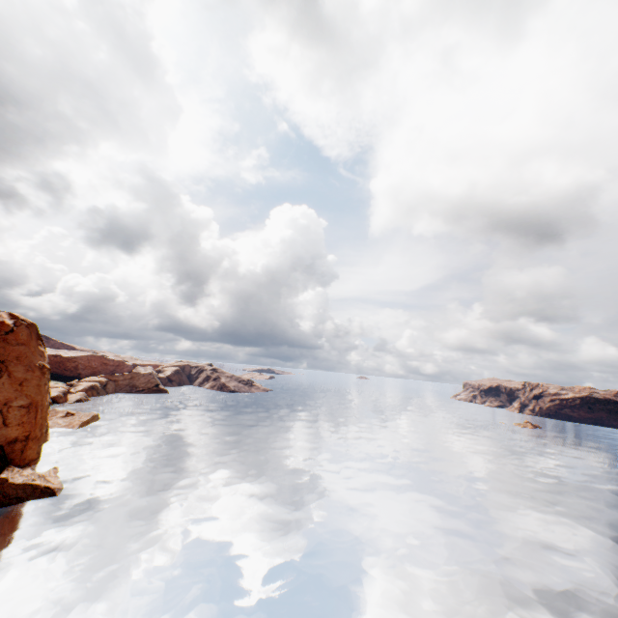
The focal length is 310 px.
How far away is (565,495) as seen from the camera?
46.0 m

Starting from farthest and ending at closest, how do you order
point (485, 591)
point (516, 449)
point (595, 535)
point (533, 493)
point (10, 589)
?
1. point (516, 449)
2. point (533, 493)
3. point (595, 535)
4. point (485, 591)
5. point (10, 589)

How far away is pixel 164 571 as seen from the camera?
2330 centimetres

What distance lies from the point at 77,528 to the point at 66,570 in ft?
19.2

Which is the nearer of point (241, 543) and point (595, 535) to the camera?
point (241, 543)

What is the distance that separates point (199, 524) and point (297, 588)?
12.1 m

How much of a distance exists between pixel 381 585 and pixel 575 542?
80.8 feet

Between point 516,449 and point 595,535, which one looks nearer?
point 595,535

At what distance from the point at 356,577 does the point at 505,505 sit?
27.8 metres

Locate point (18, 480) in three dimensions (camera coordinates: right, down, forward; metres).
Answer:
(-29.67, 17.52, 31.59)

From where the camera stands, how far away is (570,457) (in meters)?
69.9

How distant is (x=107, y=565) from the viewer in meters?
23.4

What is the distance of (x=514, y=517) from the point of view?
123 ft

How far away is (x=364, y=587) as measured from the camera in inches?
923

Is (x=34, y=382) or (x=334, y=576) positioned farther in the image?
(x=34, y=382)

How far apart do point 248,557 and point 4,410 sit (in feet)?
114

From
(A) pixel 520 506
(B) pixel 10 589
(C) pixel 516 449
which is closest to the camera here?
(B) pixel 10 589

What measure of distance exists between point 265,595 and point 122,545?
1322cm

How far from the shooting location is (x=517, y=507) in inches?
1588

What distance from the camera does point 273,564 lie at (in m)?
25.1

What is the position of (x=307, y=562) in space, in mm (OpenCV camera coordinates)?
(-121, 21123, 25750)

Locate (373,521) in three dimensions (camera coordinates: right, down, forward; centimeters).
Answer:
(693, 2298, 3334)

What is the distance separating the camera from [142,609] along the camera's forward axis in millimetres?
19734
